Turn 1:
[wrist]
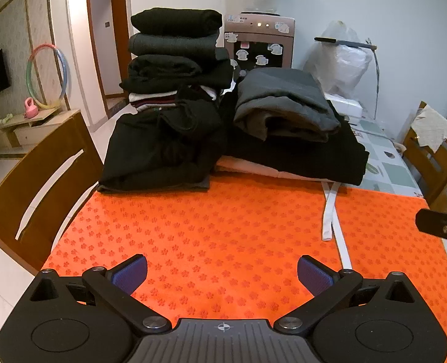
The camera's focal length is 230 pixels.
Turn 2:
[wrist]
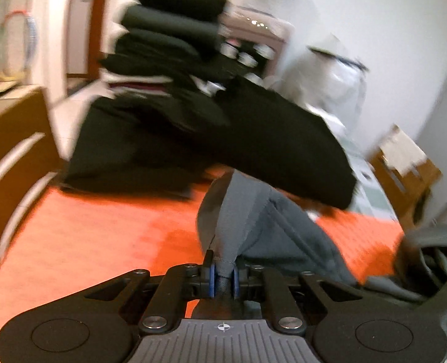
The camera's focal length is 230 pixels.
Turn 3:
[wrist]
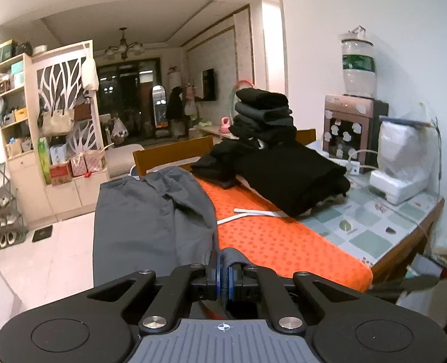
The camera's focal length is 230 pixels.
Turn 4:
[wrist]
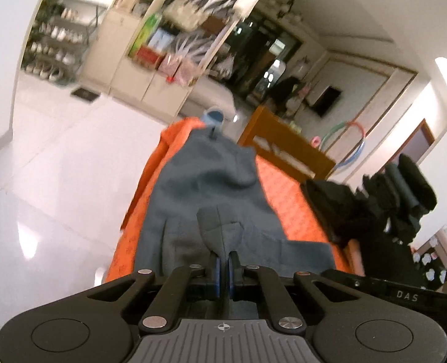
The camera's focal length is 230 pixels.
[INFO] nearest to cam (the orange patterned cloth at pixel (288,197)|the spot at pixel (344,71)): The orange patterned cloth at pixel (288,197)
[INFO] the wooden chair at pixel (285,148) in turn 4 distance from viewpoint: 87 cm
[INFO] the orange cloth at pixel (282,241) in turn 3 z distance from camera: 56 cm
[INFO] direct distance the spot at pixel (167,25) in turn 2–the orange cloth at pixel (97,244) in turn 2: 39 cm
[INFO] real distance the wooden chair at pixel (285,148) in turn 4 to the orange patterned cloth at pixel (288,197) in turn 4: 30 cm
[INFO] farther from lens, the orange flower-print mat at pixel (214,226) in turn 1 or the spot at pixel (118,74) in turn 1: The spot at pixel (118,74) in turn 1
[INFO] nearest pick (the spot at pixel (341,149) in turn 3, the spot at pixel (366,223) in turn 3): The spot at pixel (366,223) in turn 3
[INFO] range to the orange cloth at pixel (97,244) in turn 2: 28 cm
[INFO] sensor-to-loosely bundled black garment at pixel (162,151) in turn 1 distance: 43 cm
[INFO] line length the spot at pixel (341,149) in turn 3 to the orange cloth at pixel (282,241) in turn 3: 73 cm
